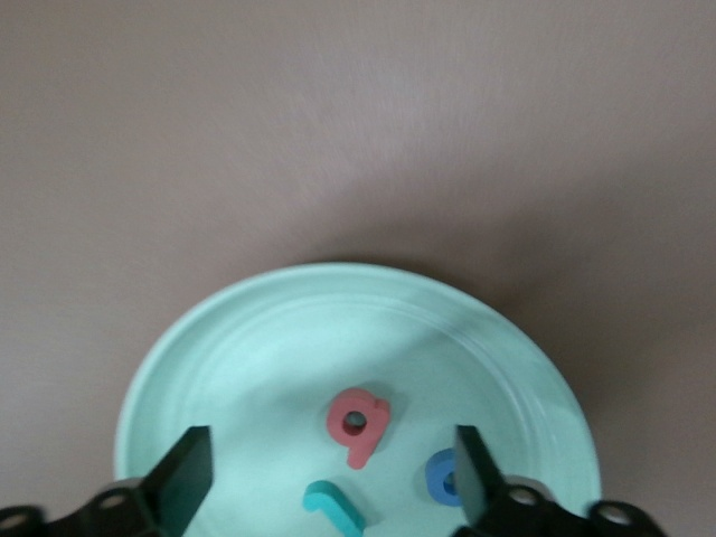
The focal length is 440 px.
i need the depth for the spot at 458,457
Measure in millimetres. Its depth is about 143 millimetres.
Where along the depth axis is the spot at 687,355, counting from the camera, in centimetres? 17.6 centimetres.
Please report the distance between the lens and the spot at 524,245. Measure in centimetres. I'd say 17.5 centimetres.
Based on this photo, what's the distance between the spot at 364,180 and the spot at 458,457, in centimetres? Best guess: 10.9 centimetres.
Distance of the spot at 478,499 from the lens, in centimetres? Depth: 11.9 centimetres.
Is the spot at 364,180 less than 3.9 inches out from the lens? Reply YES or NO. NO
